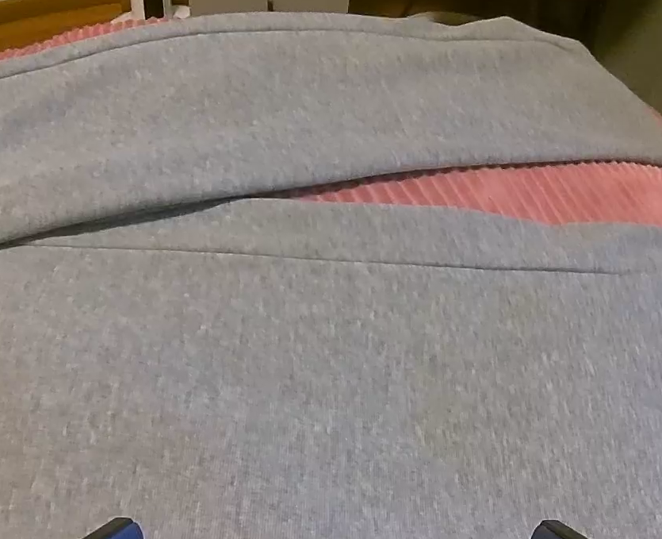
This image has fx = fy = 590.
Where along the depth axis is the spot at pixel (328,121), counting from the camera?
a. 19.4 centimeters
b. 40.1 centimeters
b. 40.1 centimeters
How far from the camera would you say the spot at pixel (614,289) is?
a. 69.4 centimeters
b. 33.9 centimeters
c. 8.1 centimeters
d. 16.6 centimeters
b. 33.9 centimeters
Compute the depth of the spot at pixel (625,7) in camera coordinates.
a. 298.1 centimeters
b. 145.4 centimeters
b. 145.4 centimeters
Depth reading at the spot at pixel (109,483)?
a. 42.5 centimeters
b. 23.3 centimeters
b. 23.3 centimeters
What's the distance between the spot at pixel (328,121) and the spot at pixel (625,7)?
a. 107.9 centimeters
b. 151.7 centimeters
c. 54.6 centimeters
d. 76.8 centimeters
b. 151.7 centimeters
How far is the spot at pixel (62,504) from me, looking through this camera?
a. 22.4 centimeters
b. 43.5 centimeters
a. 22.4 centimeters
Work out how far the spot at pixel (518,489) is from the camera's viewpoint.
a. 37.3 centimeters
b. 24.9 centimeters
b. 24.9 centimeters
